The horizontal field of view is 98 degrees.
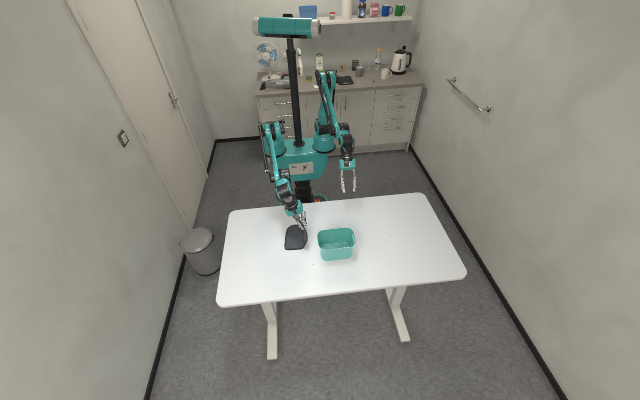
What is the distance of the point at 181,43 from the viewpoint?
2.980 m

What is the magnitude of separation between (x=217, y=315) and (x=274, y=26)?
6.617ft

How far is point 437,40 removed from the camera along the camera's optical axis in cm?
278.5

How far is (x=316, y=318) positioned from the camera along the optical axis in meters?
2.145

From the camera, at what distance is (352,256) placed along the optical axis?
4.727 feet

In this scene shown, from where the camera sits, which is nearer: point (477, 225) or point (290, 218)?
point (290, 218)

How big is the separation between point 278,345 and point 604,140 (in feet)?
7.351

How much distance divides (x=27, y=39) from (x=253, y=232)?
1293 millimetres

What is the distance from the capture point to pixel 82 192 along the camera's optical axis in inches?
56.27

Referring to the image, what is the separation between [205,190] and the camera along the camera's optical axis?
10.541 ft

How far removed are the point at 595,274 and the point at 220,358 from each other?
7.570 feet

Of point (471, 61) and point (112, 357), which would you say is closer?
point (112, 357)

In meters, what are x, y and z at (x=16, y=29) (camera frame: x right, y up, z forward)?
(-1.255, 0.705, 1.162)

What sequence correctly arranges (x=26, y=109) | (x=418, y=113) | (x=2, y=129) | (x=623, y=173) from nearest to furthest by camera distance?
(x=2, y=129), (x=26, y=109), (x=623, y=173), (x=418, y=113)

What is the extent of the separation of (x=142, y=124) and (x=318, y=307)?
6.259ft

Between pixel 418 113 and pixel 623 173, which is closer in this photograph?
pixel 623 173

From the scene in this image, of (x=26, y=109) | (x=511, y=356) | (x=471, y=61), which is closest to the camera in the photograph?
(x=26, y=109)

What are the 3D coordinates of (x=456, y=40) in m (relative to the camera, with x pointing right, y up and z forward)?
(1.202, 1.404, 2.475)

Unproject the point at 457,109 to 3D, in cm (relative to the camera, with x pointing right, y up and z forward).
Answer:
(125.3, 82.4, 256.0)

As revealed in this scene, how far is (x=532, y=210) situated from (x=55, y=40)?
2.831 m

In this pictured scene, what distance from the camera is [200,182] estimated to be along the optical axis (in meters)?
3.150

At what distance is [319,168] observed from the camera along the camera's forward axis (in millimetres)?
2099

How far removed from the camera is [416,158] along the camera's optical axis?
3.515m
